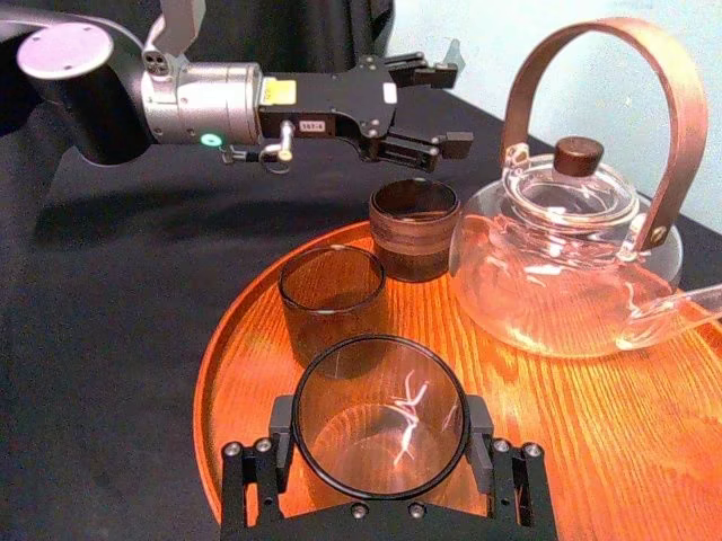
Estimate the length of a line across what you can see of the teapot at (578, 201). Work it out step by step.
True size ~ 18.9 cm
Opposite edges: (564, 28), (591, 355)
Size in the image = sqrt((591 - 564)**2 + (355 - 28)**2) = 328 px
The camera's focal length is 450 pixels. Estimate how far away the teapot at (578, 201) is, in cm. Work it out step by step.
Distance from the camera = focal length * true size / size in the image = 450 * 18.9 / 328 = 25.9 cm
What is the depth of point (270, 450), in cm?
15.3
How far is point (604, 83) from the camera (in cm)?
47.6
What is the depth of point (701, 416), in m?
0.25
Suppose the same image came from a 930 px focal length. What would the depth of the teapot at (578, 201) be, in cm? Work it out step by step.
Distance from the camera = focal length * true size / size in the image = 930 * 18.9 / 328 = 53.6 cm
